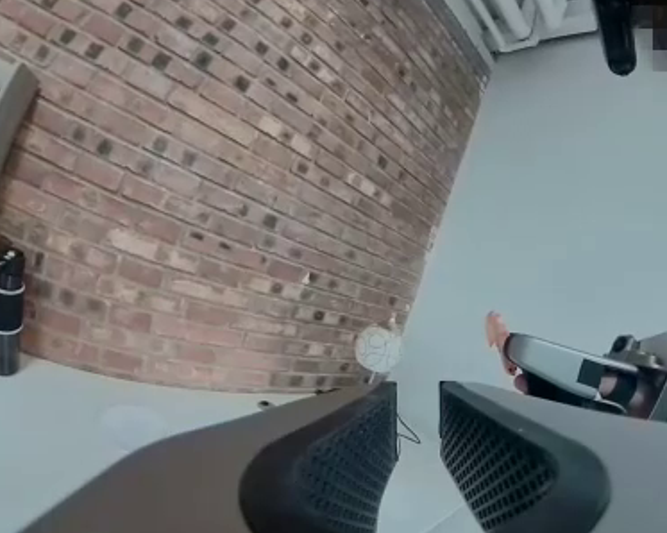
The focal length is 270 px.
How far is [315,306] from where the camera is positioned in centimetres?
92.4

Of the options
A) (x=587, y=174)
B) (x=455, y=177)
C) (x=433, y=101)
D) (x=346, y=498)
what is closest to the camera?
(x=346, y=498)

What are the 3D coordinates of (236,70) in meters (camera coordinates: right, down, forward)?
(-0.286, -0.504, 0.644)

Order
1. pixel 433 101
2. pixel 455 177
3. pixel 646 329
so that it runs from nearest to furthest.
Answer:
pixel 646 329
pixel 433 101
pixel 455 177

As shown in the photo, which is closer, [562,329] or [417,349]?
[562,329]

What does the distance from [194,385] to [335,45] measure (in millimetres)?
1107

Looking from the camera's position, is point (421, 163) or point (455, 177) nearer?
point (421, 163)

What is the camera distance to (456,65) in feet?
3.330

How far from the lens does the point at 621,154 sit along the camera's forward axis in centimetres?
60.3

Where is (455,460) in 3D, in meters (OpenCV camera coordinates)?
(0.045, 0.084, 0.092)

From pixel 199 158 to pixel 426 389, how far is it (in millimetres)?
1109

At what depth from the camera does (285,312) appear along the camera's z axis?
2.862 feet

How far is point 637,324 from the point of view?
0.489m

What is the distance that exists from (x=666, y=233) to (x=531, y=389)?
97.3 cm

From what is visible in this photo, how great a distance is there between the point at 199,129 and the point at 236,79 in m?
0.165

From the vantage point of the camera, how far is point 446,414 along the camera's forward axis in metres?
0.097

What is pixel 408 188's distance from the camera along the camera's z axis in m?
1.024

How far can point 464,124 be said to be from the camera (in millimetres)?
1120

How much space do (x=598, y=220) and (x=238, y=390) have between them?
1359 mm

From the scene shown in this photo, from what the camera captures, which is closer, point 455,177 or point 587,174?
point 587,174

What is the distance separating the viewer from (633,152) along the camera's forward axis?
56.4cm

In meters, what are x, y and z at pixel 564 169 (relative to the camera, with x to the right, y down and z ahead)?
(0.901, -0.406, 0.782)

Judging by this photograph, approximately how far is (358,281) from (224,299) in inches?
17.79
